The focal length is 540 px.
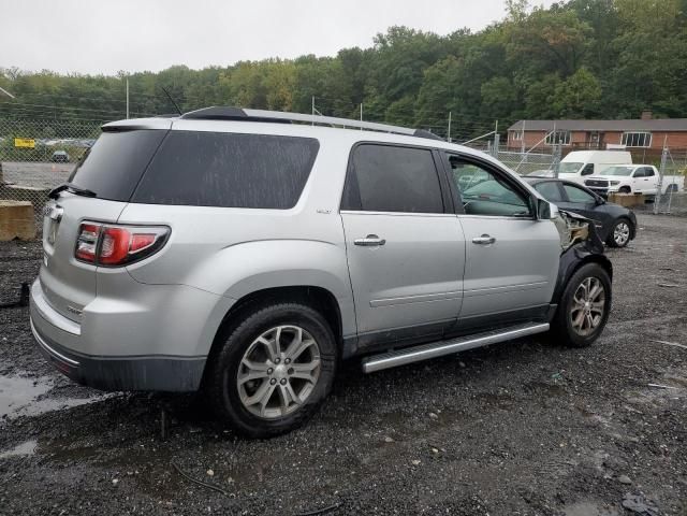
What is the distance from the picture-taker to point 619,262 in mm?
9812

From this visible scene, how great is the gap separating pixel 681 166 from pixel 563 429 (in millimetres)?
36261

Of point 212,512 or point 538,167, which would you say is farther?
point 538,167

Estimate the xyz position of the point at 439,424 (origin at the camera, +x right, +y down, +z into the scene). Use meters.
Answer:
(0.61, 1.05, 3.43)

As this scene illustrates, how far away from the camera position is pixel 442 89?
3132 inches

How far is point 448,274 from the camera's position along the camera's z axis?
3.71m

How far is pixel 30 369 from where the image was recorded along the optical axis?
3965mm

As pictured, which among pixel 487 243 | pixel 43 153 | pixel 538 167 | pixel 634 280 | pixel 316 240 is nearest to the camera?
pixel 316 240

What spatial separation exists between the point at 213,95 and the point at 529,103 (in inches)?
1658

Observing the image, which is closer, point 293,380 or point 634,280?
point 293,380

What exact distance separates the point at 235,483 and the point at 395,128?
8.38 ft

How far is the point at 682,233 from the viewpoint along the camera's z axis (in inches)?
571

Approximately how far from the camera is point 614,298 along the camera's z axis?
6.96m

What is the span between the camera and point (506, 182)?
4316 mm

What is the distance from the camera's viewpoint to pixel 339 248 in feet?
10.4

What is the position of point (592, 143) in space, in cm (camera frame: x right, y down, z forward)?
(2800, -1288, 6081)

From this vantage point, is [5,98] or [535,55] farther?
[535,55]

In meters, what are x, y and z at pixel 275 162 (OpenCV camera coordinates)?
(-0.40, -0.55, 3.13)

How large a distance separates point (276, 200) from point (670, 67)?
79.5 metres

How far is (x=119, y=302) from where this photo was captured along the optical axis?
2.63 meters

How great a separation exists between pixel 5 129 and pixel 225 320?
441 inches

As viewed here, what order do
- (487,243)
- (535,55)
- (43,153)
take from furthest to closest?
1. (535,55)
2. (43,153)
3. (487,243)

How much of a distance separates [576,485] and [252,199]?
2.30 metres
